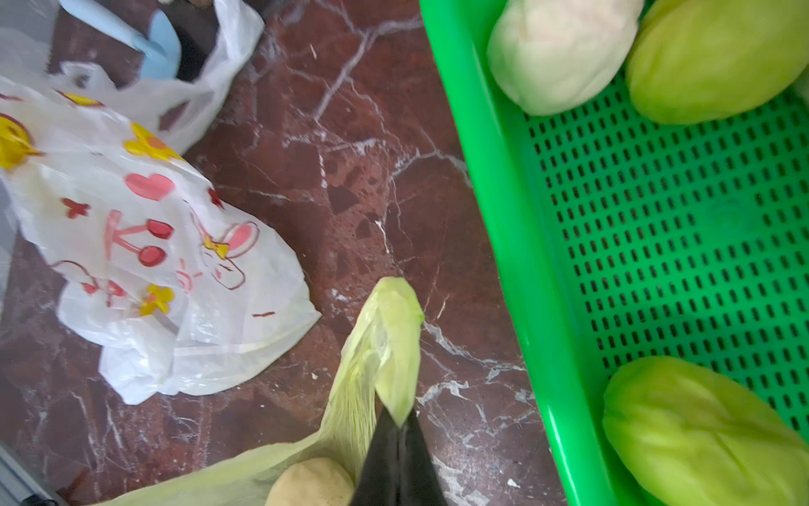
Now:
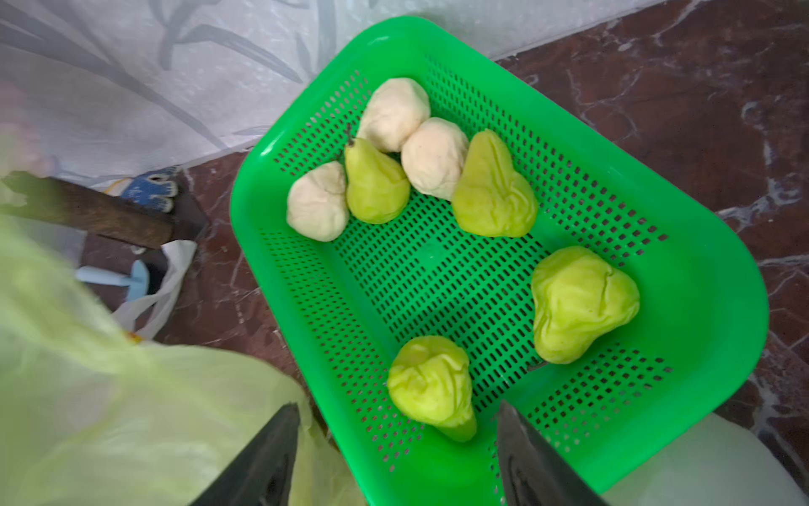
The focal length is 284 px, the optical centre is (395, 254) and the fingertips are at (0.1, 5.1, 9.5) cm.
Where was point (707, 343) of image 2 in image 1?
out of view
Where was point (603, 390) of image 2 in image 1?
out of view
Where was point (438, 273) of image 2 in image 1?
[726, 257]
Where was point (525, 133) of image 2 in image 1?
out of view
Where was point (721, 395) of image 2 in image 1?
out of view
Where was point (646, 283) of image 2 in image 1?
out of view
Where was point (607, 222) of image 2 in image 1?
out of view
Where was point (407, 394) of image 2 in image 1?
[692, 479]
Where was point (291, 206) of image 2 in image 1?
[538, 8]
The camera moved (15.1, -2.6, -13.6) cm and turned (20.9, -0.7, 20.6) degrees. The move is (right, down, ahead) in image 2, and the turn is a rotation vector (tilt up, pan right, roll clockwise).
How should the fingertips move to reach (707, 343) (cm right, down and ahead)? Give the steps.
Same point in image 1: out of view, so can't triangulate
Depth by eye: about 15.4 cm
Right of the camera: about 17.0 cm
Down from the camera: about 4.5 cm
From the fingertips = (right, down, depth) - fingertips = (17.0, 4.5, 15.4) - (0.1, 5.1, 9.5) = (16.9, -0.6, 5.9) cm
Between the fingers? no
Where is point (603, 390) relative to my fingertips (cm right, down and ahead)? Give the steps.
Same point in image 1: out of view, so can't triangulate
Depth by eye: about 19.3 cm
Right of the camera: about 14.2 cm
Down from the camera: about 8.6 cm
From the fingertips = (right, down, depth) - fingertips = (14.2, 8.6, 19.3) - (0.1, 5.1, 9.5) = (14.1, 3.5, 9.8) cm
Between the fingers? no
